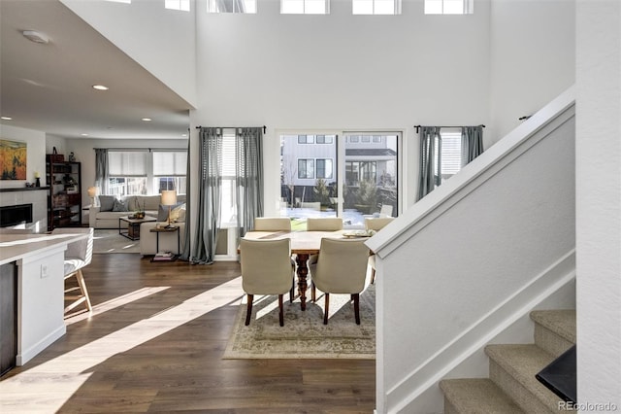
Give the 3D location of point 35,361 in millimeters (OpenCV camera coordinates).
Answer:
(-1987, 1111, 2559)

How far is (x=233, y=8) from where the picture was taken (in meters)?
5.52

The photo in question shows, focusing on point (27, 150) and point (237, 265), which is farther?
point (27, 150)

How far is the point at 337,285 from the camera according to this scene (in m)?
3.24

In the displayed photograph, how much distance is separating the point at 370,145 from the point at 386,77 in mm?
1066

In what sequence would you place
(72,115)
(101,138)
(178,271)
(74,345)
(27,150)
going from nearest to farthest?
(74,345)
(178,271)
(72,115)
(27,150)
(101,138)

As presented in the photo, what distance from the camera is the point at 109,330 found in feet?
10.1

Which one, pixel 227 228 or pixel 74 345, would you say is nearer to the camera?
pixel 74 345

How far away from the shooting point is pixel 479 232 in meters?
1.70

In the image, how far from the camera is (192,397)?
2.13 metres

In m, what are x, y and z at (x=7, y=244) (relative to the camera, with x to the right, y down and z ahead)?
(-2.45, 0.30, 2.86)

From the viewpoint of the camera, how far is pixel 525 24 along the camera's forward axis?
4734mm

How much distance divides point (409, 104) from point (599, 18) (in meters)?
5.11

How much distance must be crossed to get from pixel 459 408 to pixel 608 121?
1.37 meters

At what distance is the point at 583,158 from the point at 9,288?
3.21 meters

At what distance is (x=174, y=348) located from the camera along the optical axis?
9.04ft

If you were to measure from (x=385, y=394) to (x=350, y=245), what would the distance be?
59.5 inches

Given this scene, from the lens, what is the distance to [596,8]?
0.70 meters

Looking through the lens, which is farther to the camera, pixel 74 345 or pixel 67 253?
pixel 67 253

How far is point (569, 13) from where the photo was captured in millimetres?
3986

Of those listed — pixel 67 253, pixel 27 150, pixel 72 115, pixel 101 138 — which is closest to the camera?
pixel 67 253

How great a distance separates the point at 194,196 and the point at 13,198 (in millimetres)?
4963

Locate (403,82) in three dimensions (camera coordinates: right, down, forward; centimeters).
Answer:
(145, -195, 553)
